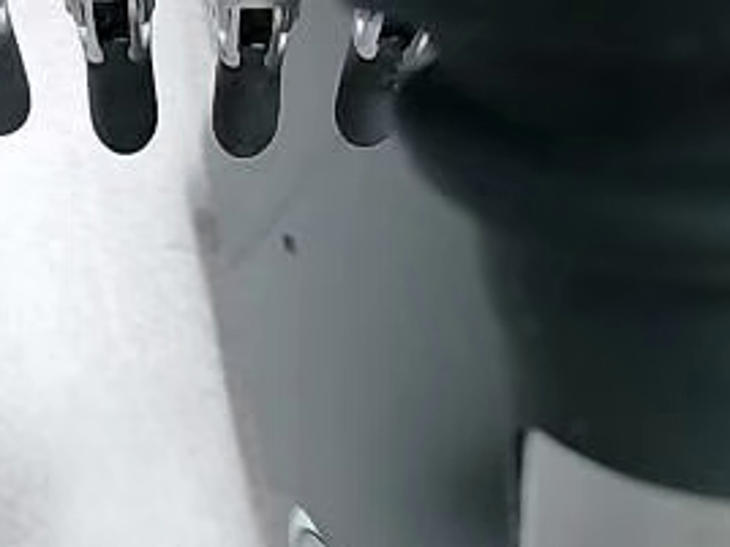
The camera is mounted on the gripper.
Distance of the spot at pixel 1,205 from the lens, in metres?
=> 0.591
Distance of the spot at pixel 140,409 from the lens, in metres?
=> 0.583
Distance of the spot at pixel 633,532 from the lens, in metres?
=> 0.082
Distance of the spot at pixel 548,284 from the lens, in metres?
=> 0.072
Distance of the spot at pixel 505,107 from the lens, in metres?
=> 0.067
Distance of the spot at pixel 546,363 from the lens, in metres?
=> 0.077
